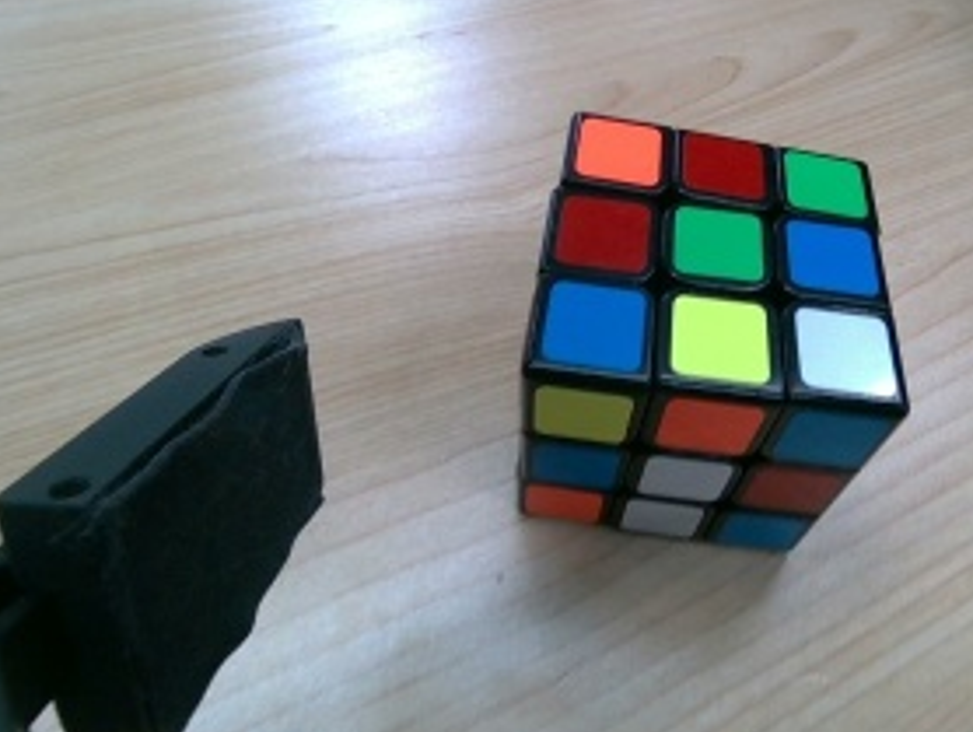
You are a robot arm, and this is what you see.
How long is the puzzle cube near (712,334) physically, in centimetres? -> 8 centimetres.
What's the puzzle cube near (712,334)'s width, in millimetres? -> 49 millimetres.
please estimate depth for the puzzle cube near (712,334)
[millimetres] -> 103 millimetres.
